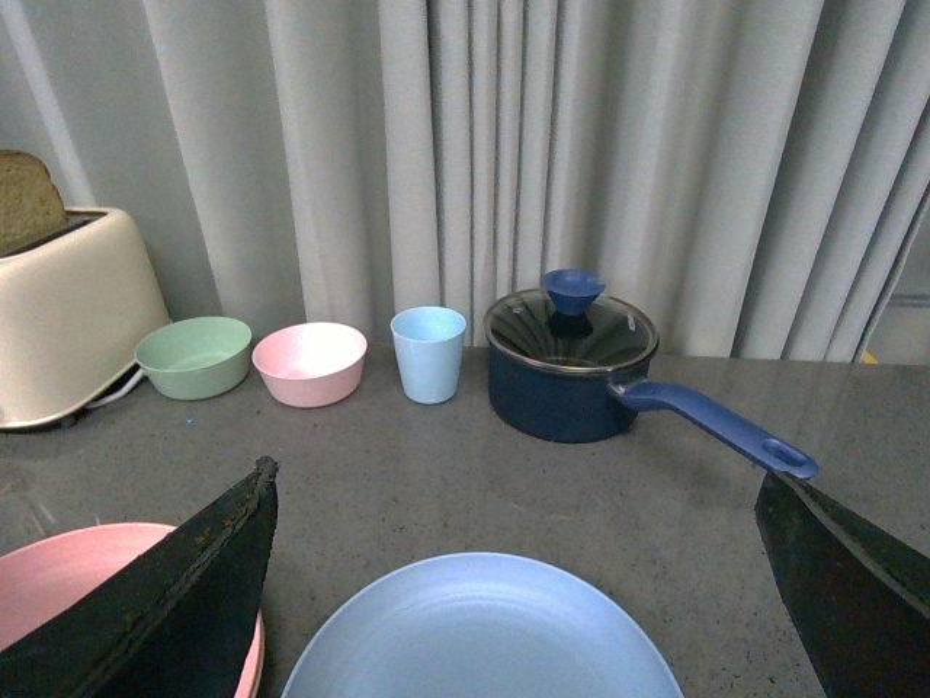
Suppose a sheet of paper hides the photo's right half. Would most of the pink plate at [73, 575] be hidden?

No

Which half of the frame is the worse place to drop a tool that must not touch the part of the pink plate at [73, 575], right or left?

Left

